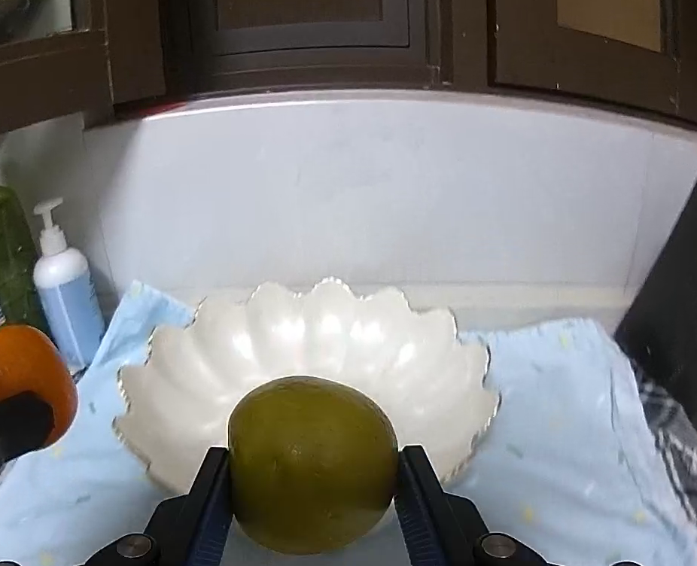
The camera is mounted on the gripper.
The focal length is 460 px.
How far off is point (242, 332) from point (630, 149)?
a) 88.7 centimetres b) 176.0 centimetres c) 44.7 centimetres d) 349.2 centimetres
c

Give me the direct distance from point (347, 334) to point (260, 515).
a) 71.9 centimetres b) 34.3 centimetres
b

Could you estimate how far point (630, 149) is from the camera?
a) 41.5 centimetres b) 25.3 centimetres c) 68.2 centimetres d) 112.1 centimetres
a

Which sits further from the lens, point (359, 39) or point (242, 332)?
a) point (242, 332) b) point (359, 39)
b

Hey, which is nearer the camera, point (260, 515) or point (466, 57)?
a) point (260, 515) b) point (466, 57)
a

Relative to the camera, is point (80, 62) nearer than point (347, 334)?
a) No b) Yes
b

